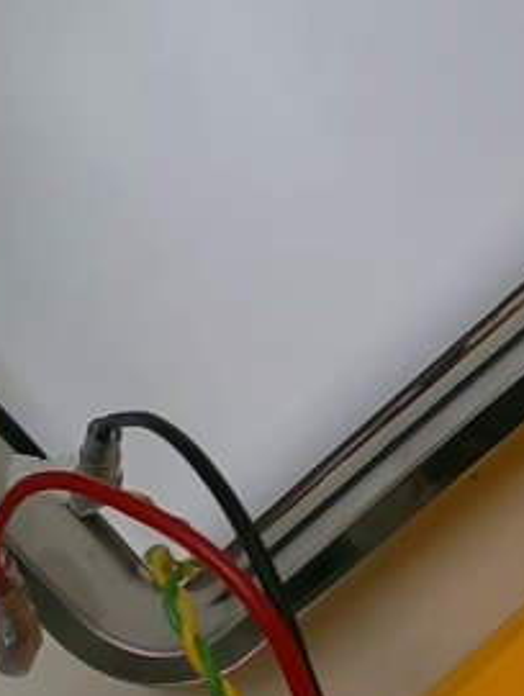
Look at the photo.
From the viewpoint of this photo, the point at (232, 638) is 10.7 inches away.
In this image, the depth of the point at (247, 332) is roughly 11.3 inches.
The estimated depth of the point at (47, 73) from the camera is 11.4 inches.
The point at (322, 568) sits 10.5 inches from the camera.
